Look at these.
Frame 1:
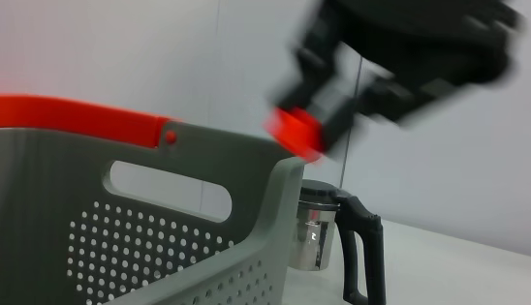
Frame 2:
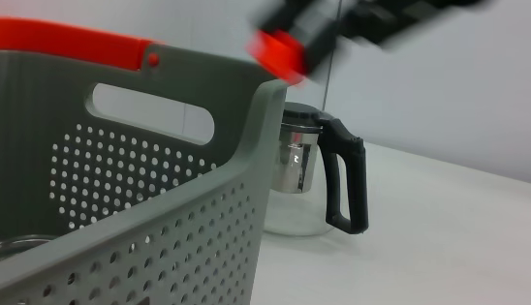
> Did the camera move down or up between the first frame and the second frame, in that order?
down
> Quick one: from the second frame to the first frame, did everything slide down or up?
down
